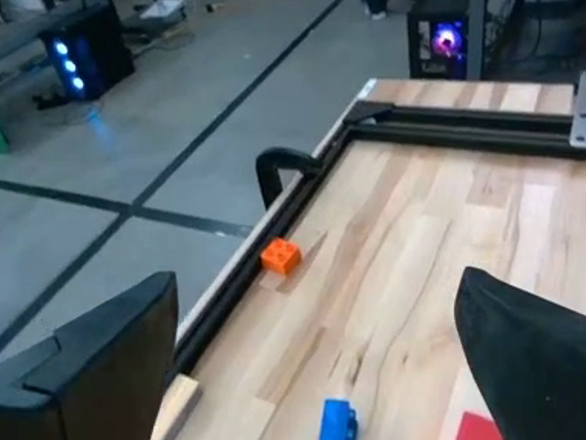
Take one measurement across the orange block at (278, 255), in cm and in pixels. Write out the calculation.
Actual size ~ 4.1 cm
Opposite edges: (265, 250), (299, 263)
Apparent size = sqrt((299 - 265)**2 + (263 - 250)**2) = 36 px
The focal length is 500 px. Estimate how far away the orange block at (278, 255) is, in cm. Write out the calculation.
Distance = focal length * actual size / apparent size = 500 * 4.1 / 36 = 56.9 cm
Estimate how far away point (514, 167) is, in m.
0.61
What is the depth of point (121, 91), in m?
3.62
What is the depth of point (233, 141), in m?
2.67
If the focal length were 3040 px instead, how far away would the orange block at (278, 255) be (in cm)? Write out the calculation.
Distance = focal length * actual size / apparent size = 3040 * 4.1 / 36 = 346.2 cm
